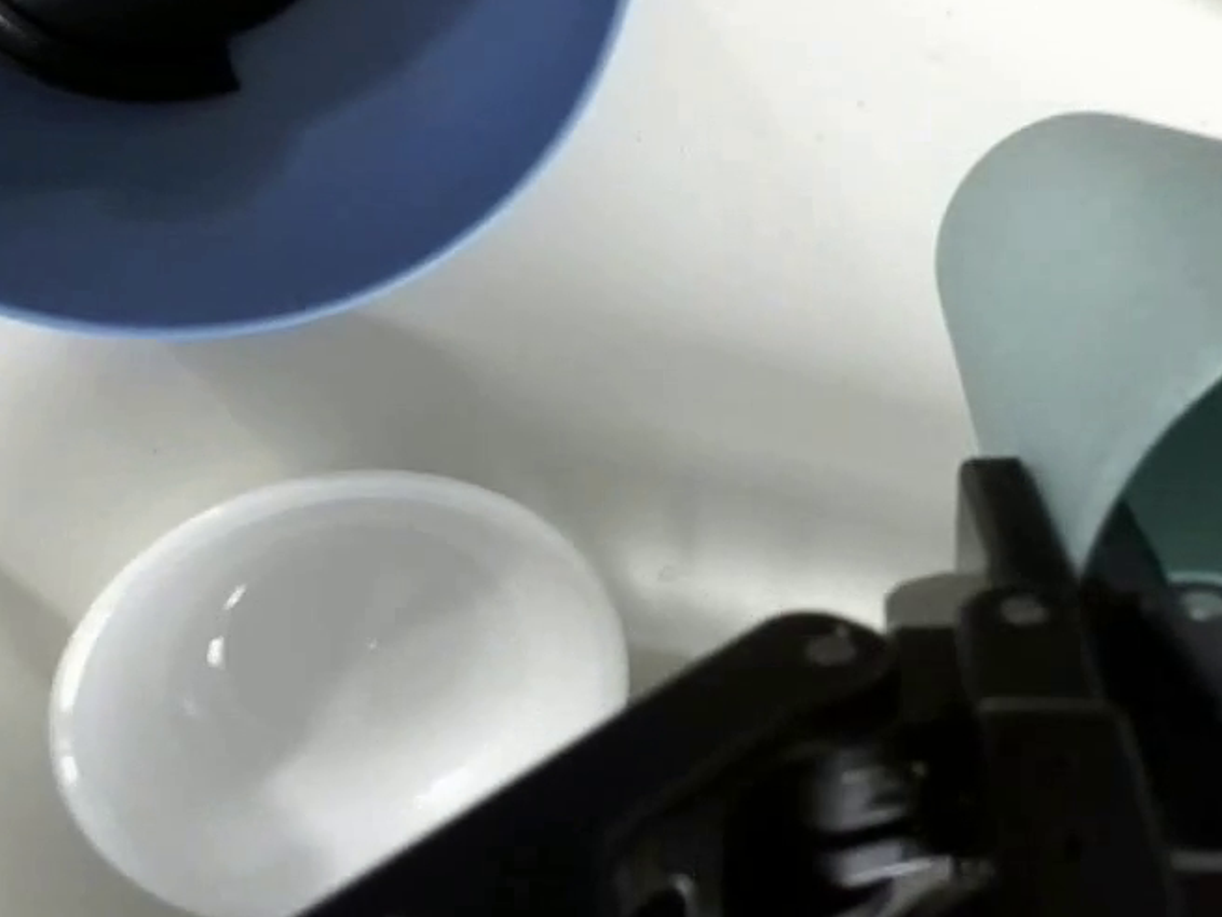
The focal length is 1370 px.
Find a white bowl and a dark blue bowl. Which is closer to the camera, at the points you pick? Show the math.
White bowl: at (336, 684), depth ≈ 37.7 cm
Dark blue bowl: at (485, 84), depth ≈ 29.3 cm
Depths: 29.3 < 37.7
Closer: dark blue bowl
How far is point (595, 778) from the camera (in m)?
0.103
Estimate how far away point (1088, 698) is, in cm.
10.7
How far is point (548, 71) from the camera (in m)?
0.282
